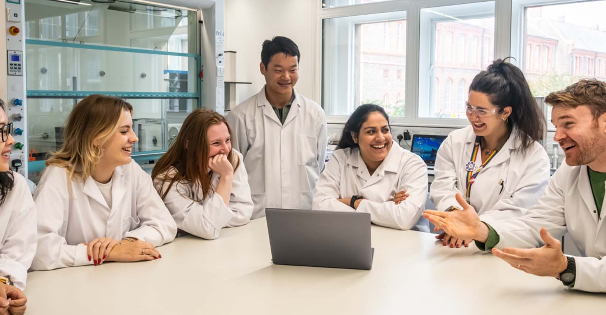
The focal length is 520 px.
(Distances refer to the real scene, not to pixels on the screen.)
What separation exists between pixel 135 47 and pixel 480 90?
2163 mm

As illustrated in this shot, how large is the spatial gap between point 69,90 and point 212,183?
1.23 metres

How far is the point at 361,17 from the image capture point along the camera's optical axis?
5659mm

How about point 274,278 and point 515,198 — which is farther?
point 515,198

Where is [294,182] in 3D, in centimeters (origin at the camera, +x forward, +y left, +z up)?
(306, 5, -14)

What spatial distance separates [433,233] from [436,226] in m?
0.51

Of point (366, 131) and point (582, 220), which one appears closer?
point (582, 220)

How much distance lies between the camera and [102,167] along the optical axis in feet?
6.54

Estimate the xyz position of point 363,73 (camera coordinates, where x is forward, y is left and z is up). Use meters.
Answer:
(5.78, -0.67, 0.93)

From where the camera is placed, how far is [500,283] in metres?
1.68

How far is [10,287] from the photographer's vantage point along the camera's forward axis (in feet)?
4.43

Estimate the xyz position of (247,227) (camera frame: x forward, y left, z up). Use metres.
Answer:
(2.47, 0.27, -0.33)

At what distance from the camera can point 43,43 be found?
9.22 feet

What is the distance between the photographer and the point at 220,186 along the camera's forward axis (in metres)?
2.31

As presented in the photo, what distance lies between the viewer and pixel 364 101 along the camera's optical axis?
5.78 meters

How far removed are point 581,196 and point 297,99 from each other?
1.65m

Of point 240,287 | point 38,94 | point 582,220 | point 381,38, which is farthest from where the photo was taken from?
point 381,38

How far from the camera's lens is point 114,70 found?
10.7ft

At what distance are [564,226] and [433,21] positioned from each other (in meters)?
3.57

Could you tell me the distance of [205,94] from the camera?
142 inches

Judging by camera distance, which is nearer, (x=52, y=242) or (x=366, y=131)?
(x=52, y=242)

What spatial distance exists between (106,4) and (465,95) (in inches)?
134

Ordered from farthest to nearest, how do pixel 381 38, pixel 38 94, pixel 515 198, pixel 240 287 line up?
1. pixel 381 38
2. pixel 38 94
3. pixel 515 198
4. pixel 240 287
